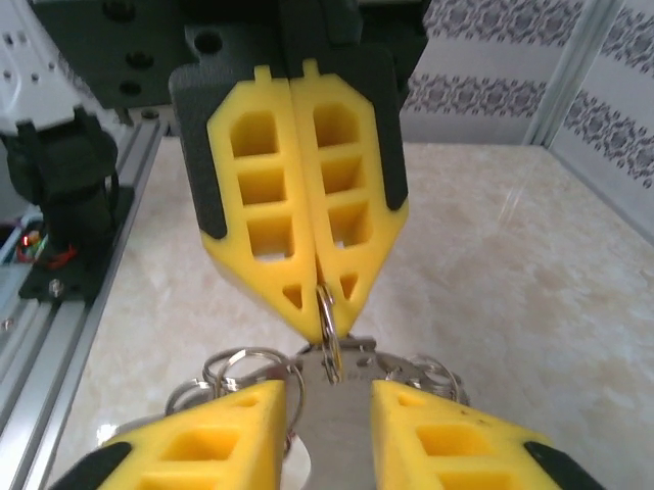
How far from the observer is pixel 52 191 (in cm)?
36.8

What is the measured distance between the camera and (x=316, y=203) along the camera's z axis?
9.5 centimetres

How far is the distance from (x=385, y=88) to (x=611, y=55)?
0.798 metres

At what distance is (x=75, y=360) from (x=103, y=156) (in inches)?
7.66

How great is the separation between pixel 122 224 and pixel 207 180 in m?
0.457

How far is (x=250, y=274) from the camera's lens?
93 mm

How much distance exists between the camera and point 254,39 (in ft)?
0.303

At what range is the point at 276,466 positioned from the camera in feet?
0.286

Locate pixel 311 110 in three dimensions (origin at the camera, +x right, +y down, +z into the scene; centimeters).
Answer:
(-0.4, -3.2, 9.3)

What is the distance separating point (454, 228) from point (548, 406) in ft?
0.843

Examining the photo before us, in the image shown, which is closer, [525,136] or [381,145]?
[381,145]

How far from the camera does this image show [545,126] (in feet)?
2.631

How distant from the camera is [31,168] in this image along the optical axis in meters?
0.360

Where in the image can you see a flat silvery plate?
[342,429]

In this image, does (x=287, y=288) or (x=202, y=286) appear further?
(x=202, y=286)

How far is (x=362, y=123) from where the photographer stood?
96 millimetres

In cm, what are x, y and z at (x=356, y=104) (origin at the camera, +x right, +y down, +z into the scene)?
(0.7, -3.4, 9.5)

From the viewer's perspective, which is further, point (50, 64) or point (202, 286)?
point (202, 286)
